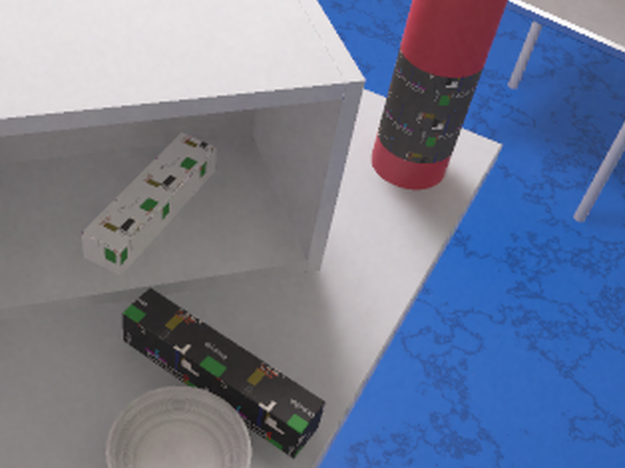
### How far off is the box at 148,204 from whoever took this picture? Measure in millimeters.
797 mm.

### Determine whether the bowl at 178,451 is located at a distance greater than 1000 mm from the camera.
No.

### Estimate the distance that separates the spot at pixel 160,439 and the bowl at 178,451. Measure in millimeters.
19 mm.

### I'd like the distance from the camera to the spot at pixel 160,439. Measure in millimeters.
679 mm.

